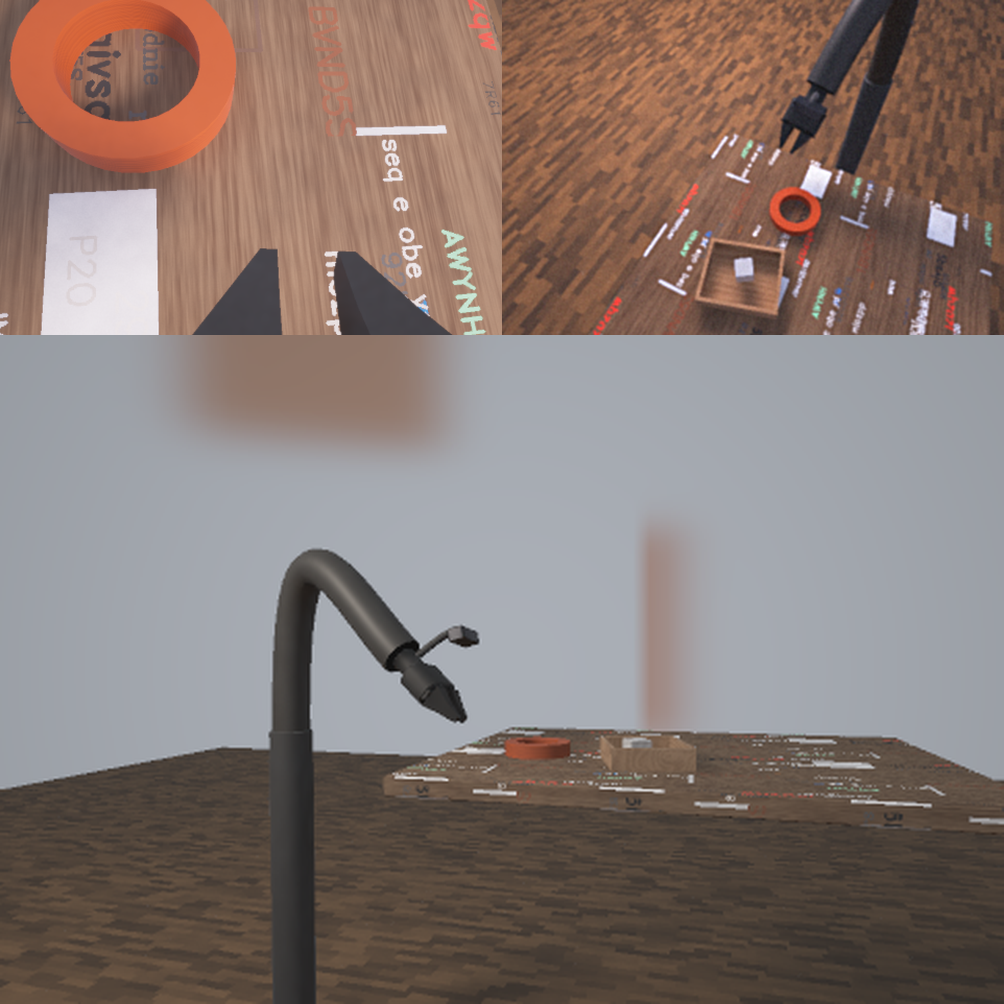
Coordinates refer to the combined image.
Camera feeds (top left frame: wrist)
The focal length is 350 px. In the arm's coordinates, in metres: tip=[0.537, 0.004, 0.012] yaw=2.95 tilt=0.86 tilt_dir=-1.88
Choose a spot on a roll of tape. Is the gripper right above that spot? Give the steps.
Roll of tape: pixel (100, 16)
Going straight down, the gripper lands at: (275, 269)
Error right in the image ≈ -0.108 m
Error up in the image ≈ 0.138 m
Image right, in the arm's axes = (cos(yaw), sin(yaw)) = (cos(2.95), sin(2.95)) = (-0.982, 0.190)
Image up, in the arm's axes = (-sin(yaw), cos(yaw)) = (-0.190, -0.982)
Move = error right · image right + error up · image up = -0.108 · (-0.982, 0.190) + 0.138 · (-0.190, -0.982) = (0.080, -0.156) m
New position = tip + move = (0.537, 0.004) + (0.080, -0.156) = (0.617, -0.152) m
Distance to move = √(0.080² + (-0.156)²) = 0.175 m
Lined up (within 0.02 m)? 0.175 ≥ 0.02, so no
